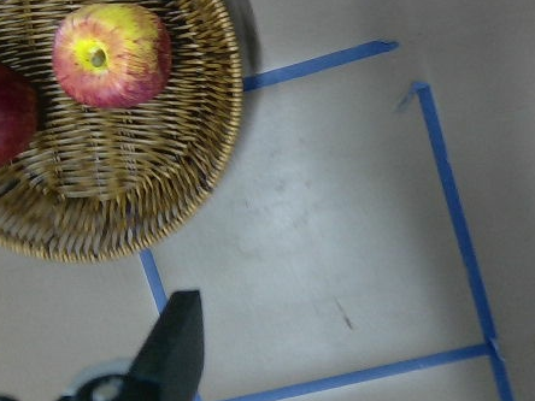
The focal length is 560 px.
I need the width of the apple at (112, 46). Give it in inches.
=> 2.8 inches.
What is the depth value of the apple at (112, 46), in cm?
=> 33.4 centimeters.
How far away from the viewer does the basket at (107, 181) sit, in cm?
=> 41.4 centimeters.
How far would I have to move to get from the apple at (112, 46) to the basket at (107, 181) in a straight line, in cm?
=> 12.4 centimeters.
